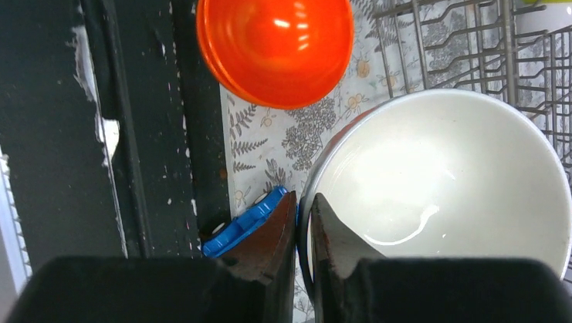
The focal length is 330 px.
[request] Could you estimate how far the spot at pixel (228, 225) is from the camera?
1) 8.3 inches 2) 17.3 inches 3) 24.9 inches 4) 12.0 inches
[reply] 4
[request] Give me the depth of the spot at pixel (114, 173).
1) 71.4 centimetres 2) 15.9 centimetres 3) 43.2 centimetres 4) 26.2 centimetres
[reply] 4
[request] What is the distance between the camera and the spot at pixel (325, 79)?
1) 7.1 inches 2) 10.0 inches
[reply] 2
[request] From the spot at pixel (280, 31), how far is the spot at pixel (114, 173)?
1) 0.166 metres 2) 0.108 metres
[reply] 1
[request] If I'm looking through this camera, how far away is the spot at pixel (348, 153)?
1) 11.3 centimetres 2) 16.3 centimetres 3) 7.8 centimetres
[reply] 2
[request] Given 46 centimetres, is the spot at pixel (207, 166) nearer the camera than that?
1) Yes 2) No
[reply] 1
